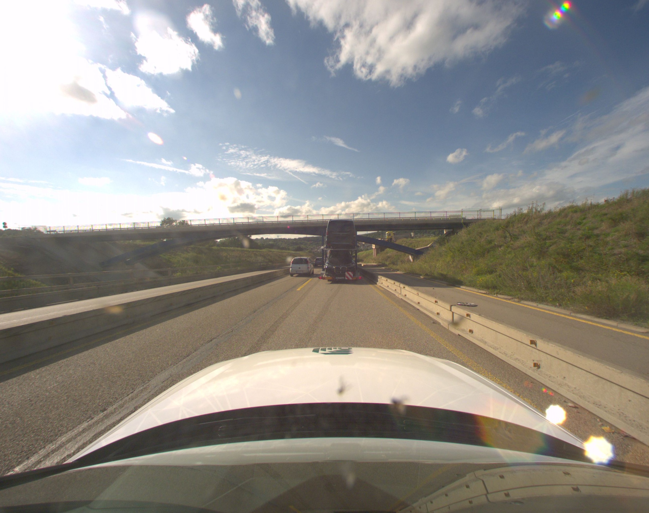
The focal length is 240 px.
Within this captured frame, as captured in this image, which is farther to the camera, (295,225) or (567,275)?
(295,225)

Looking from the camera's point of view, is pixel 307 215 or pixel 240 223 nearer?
pixel 307 215

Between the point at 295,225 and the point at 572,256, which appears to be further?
the point at 295,225

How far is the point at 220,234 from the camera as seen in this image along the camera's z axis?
42630 millimetres

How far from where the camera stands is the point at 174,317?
6226 millimetres

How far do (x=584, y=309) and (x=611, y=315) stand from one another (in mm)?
444

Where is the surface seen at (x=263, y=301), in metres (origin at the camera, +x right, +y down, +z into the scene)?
(-2.28, 1.61, 8.46)

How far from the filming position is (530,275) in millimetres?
8576

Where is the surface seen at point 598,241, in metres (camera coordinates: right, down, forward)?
(10.45, -0.52, 9.41)

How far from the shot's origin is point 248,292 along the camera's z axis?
34.9 ft

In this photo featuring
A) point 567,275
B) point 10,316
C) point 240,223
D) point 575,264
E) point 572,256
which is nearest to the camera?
point 10,316

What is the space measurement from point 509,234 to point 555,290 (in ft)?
41.4

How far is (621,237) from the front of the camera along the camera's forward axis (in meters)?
10.4

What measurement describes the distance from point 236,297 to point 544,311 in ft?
32.2

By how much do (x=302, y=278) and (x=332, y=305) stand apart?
10.8 m

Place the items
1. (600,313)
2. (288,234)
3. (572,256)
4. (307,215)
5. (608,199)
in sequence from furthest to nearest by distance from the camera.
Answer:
(288,234), (307,215), (608,199), (572,256), (600,313)

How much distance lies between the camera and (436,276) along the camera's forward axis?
596 inches

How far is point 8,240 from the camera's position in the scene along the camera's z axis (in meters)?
40.0

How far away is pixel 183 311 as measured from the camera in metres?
7.03

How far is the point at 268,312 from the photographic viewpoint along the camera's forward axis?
680 centimetres

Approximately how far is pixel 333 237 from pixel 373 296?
20.0 ft

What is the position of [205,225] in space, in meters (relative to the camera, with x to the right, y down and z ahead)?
(-20.54, -4.89, 40.52)

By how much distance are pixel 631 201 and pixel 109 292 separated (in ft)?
91.2
